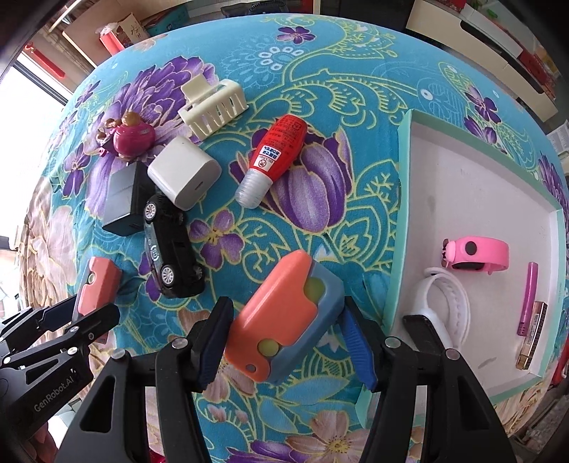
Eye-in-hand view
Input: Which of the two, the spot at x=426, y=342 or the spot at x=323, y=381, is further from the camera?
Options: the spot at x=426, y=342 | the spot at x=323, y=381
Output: the spot at x=323, y=381
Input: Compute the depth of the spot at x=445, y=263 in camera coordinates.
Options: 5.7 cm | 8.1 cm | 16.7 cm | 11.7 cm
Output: 11.7 cm
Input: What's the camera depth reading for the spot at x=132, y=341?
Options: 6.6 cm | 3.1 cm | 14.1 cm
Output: 14.1 cm
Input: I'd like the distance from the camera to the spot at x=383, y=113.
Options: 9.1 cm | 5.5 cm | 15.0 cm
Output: 15.0 cm
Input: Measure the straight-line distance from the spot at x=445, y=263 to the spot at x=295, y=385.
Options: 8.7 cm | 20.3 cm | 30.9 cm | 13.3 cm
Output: 13.3 cm
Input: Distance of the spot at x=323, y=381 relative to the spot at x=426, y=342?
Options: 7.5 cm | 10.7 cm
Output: 7.5 cm
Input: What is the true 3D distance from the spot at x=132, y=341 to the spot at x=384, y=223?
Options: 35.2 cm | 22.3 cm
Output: 22.3 cm
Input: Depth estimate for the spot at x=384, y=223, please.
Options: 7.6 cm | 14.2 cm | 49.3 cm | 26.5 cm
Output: 14.2 cm
